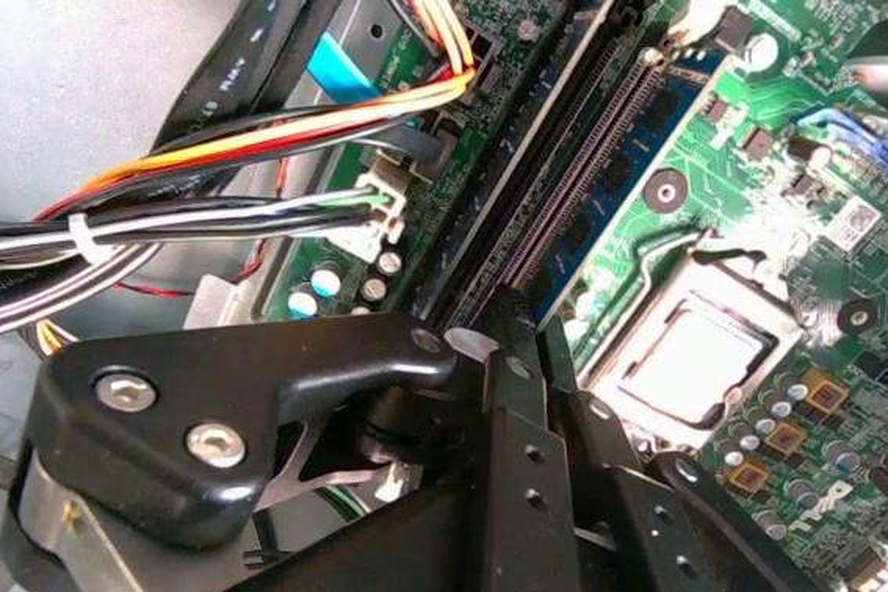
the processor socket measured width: 5 cm.
